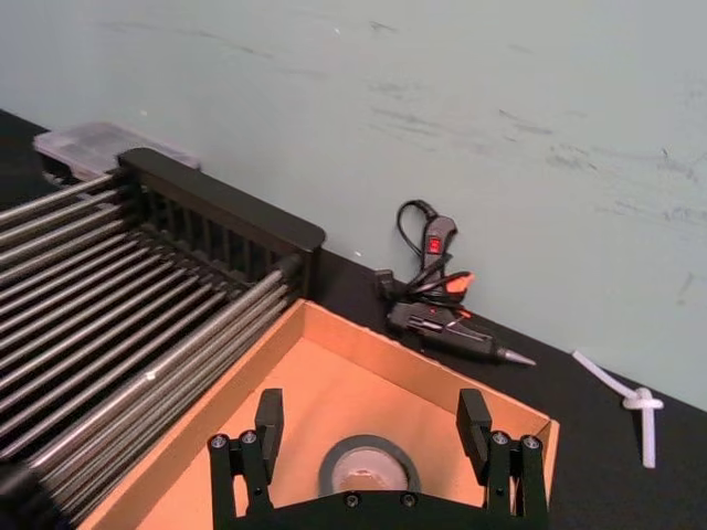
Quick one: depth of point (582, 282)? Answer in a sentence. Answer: The depth is 343 millimeters.
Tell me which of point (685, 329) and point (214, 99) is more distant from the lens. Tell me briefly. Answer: Probably point (214, 99).
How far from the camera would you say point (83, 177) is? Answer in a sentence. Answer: It's about 451 millimeters away.
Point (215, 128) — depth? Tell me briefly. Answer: 452 millimeters from the camera.
